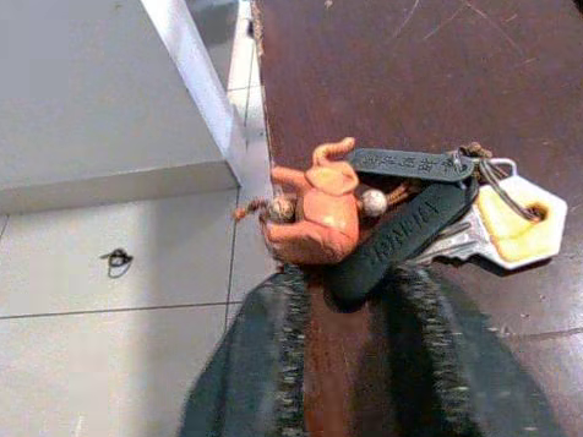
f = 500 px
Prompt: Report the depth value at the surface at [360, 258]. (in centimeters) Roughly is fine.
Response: The surface at [360, 258] sits about 11 cm away.

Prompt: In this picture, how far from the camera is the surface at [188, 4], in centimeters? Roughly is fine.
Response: Somewhere near 80 cm.

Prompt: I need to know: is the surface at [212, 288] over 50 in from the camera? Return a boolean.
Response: false

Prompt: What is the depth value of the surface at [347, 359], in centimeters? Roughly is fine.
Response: It's about 10 cm away.

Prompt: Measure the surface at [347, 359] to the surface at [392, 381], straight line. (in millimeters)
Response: About 11 mm apart.

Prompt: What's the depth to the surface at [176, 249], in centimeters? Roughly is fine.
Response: Its depth is about 92 cm.

